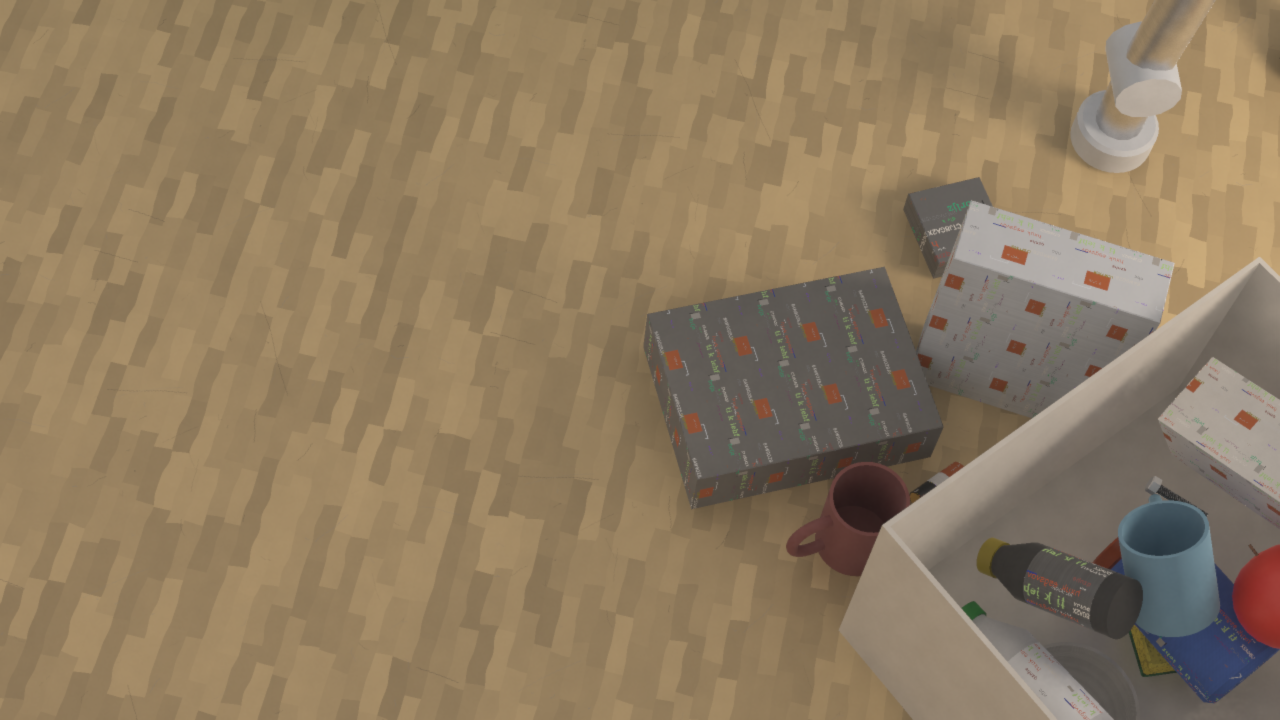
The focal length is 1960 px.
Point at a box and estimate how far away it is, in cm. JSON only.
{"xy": [789, 386], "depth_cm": 166.7}
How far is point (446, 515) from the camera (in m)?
1.660
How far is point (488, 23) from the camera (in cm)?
190.8
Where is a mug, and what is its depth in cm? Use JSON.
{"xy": [858, 506], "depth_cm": 168.1}
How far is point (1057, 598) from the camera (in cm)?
149.1
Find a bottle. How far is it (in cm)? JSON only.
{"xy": [1064, 585], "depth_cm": 148.7}
